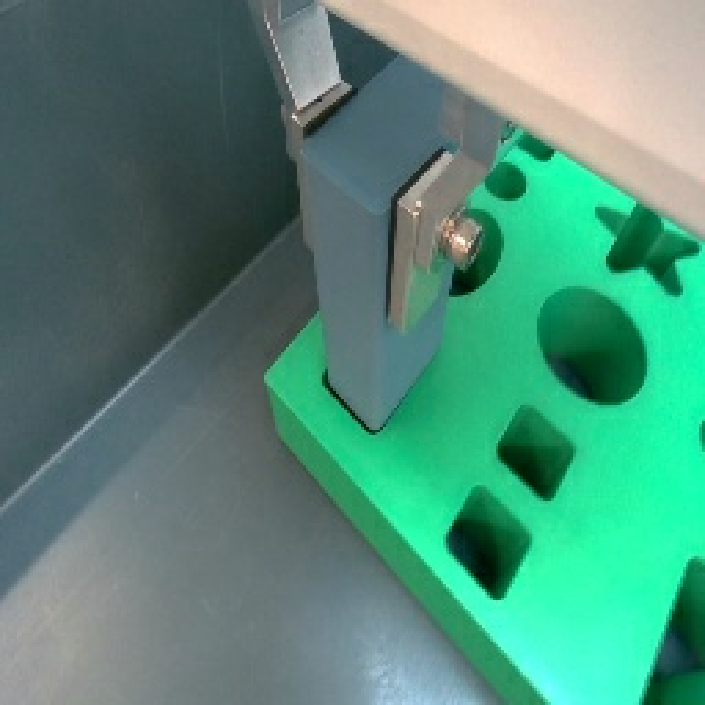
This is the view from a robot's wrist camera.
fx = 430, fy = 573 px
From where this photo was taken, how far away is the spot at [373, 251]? 12.1 centimetres
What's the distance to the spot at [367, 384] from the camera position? 16.7 centimetres
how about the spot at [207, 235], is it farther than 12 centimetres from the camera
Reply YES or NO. YES
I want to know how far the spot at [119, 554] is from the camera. 21.8 centimetres
